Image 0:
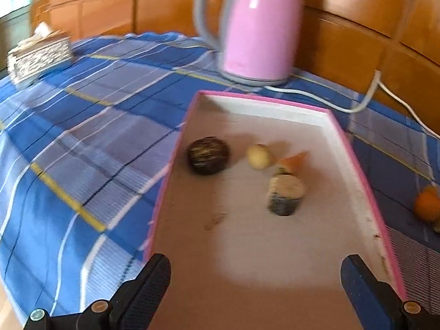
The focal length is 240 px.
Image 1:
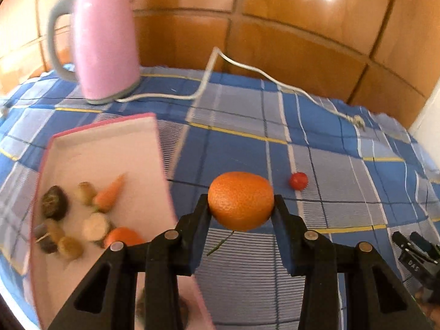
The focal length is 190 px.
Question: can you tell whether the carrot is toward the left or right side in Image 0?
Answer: Right

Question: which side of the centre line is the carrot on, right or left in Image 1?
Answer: Left

